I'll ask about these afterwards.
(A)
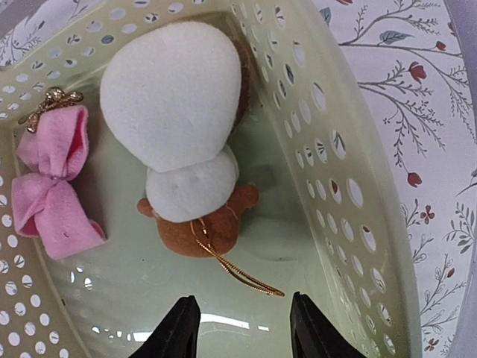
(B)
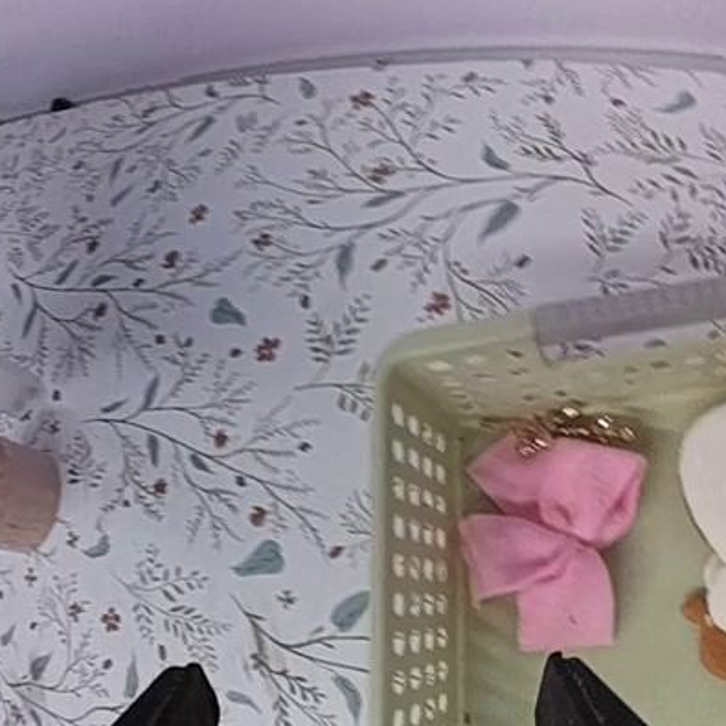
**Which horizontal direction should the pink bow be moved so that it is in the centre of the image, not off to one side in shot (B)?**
Left.

